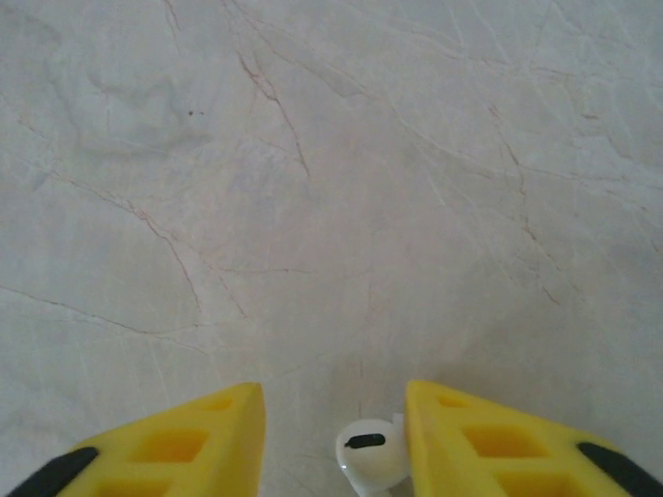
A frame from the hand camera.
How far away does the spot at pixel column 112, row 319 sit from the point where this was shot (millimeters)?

About 143 mm from the camera.

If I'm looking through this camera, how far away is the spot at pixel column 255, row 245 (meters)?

It's roughly 0.124 m from the lens.

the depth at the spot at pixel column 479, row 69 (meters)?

I'd say 0.104 m.

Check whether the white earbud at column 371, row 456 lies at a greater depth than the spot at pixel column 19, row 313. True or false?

false

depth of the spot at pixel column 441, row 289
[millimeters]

I'd say 102 mm.

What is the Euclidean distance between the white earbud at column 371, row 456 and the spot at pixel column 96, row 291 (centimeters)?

Just about 11.4 cm.

